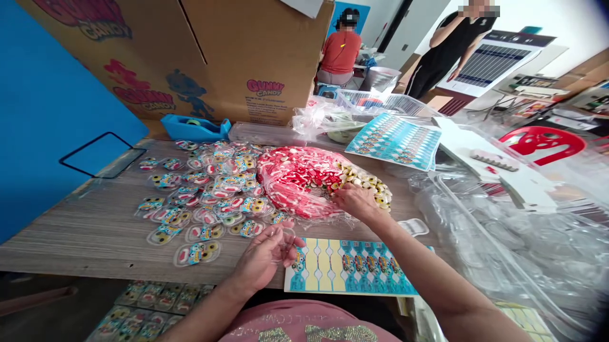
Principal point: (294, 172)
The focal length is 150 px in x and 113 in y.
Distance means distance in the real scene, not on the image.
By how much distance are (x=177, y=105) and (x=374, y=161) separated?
0.741 meters

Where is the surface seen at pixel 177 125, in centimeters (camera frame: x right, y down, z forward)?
(-37.8, -20.1, 48.8)

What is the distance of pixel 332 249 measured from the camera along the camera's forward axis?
13.14 inches

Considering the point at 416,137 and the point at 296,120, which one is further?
the point at 416,137

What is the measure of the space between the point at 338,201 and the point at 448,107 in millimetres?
3225

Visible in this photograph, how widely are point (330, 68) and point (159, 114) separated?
189.0 centimetres

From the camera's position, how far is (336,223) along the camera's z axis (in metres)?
0.377

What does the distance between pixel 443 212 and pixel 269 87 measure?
2.141ft

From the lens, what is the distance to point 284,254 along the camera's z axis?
28.3 cm

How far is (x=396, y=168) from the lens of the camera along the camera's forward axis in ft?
1.707

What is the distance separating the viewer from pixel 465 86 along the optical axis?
1.934m

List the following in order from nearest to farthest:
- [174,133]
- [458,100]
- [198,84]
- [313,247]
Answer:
[313,247] → [198,84] → [174,133] → [458,100]

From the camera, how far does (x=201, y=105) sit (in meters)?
0.509

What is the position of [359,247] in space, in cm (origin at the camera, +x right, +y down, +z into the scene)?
(14.9, 23.0, 34.3)

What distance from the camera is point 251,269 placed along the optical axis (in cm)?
22.2

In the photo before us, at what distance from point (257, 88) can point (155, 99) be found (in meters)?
0.361

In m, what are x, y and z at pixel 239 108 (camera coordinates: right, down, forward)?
(-0.186, -0.287, 0.510)

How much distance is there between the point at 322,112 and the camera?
0.525m

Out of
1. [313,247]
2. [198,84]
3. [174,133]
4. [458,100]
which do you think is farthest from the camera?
[458,100]

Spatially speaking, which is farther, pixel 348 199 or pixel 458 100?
pixel 458 100

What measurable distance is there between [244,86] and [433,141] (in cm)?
64.2

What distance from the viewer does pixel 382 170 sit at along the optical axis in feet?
1.801

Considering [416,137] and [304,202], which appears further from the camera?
[416,137]
